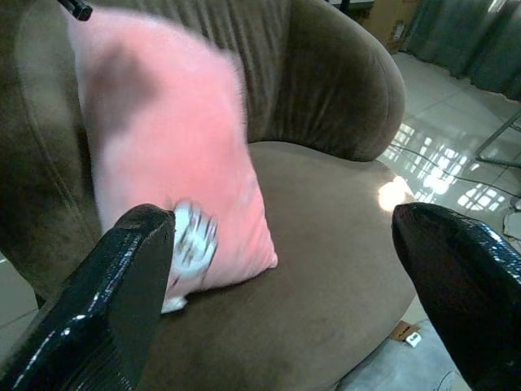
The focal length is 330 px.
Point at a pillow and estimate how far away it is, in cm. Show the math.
Location: (161, 103)
Edge pixels: (92, 167), (245, 138)
Apparent size = sqrt((245 - 92)**2 + (167 - 138)**2) = 156 px
True size ~ 19.3 cm
Depth = focal length * true size / apparent size = 330 * 19.3 / 156 = 40.8 cm
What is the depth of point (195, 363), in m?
0.409
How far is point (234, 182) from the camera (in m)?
0.417
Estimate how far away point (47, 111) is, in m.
0.363
